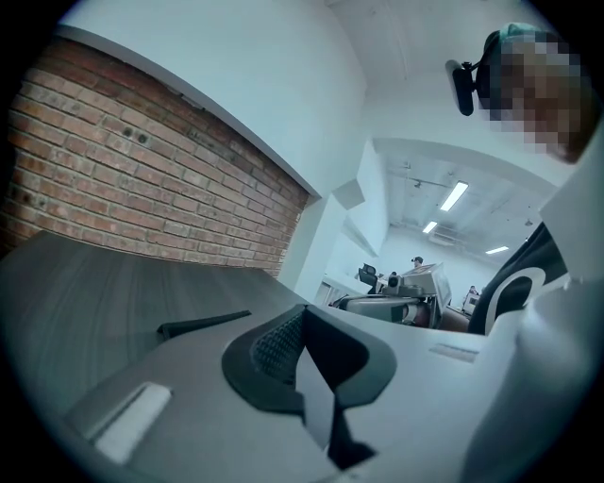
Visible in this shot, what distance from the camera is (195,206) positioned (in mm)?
531

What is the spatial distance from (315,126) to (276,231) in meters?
0.735

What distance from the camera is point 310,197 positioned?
1.097 m

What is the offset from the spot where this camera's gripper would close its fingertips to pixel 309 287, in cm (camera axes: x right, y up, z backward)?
(4.2, -35.0, -105.6)

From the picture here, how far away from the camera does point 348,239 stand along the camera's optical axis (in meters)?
2.257

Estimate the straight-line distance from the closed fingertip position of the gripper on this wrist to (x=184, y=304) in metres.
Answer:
0.443

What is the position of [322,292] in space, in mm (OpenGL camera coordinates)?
(272, -762, -1950)

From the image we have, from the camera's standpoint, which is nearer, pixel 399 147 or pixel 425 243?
pixel 399 147

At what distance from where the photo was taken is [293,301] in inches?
25.95

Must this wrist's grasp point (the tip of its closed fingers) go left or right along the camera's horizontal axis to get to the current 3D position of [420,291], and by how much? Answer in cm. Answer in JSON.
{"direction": "right", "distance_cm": 15.6}

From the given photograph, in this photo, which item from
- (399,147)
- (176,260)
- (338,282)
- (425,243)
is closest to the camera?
(176,260)

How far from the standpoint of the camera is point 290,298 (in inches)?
26.62

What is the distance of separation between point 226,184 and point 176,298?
527 mm

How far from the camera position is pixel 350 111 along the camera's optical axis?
961 millimetres

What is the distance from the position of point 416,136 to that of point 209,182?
4.703ft

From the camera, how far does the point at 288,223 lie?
3.384ft

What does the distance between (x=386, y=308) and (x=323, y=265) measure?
43.69 inches

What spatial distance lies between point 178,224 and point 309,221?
0.814 meters

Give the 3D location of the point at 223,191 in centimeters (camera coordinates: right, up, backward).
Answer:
(-38.2, 23.3, -60.9)

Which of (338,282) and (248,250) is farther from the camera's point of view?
(338,282)

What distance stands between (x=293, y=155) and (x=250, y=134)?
0.264 meters

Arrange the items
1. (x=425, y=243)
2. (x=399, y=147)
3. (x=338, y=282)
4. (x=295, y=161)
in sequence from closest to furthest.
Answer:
(x=295, y=161)
(x=399, y=147)
(x=338, y=282)
(x=425, y=243)

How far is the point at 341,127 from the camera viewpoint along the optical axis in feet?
3.071

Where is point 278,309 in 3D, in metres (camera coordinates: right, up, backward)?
(-0.098, -0.285, -0.537)

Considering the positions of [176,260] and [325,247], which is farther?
[325,247]

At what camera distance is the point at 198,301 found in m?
0.373

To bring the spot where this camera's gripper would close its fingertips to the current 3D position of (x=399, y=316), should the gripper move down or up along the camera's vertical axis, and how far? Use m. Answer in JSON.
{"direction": "down", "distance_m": 0.040}
